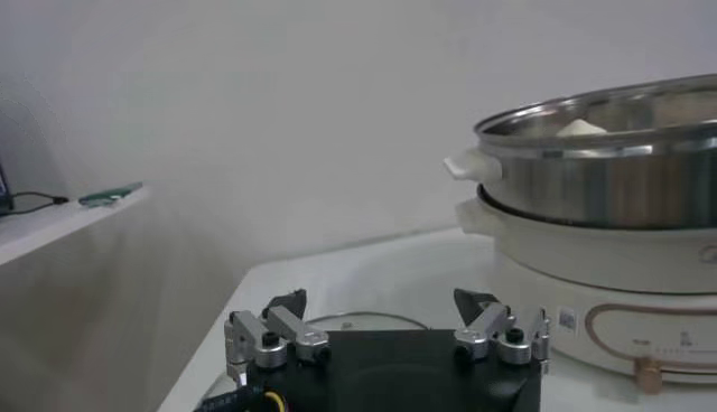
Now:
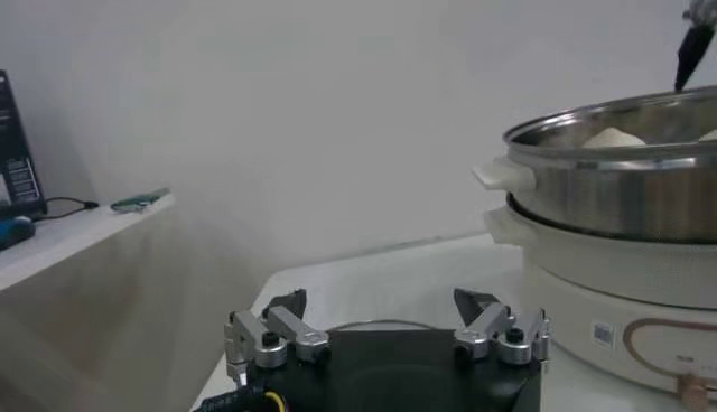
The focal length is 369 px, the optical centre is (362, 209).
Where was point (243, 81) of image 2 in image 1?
[218, 72]
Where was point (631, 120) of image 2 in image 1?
[598, 112]
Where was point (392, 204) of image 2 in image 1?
[370, 197]
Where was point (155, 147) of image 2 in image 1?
[127, 139]
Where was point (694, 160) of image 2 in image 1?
[651, 148]
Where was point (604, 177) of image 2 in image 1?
[568, 165]
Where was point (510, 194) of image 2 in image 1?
[480, 185]
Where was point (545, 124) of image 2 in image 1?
[515, 117]
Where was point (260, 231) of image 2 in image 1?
[238, 225]
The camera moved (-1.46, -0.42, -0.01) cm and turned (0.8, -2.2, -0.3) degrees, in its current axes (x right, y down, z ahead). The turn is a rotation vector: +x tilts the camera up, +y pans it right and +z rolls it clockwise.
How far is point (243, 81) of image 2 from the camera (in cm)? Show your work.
In image 1: (218, 72)
Lens distortion: small
Without the rotation = (218, 72) rotated by (-0.8, 2.2, 0.3) degrees = (235, 79)
Shift in x = 235 - 243 = -8 px, too small to triangulate
Estimated depth ≈ 64.7 cm
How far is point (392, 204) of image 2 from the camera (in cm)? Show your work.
In image 1: (370, 197)
Lens distortion: small
Without the rotation = (370, 197) rotated by (-0.8, 2.2, 0.3) degrees = (384, 202)
Shift in x = 384 - 392 = -8 px, too small to triangulate
Estimated depth ≈ 70.0 cm
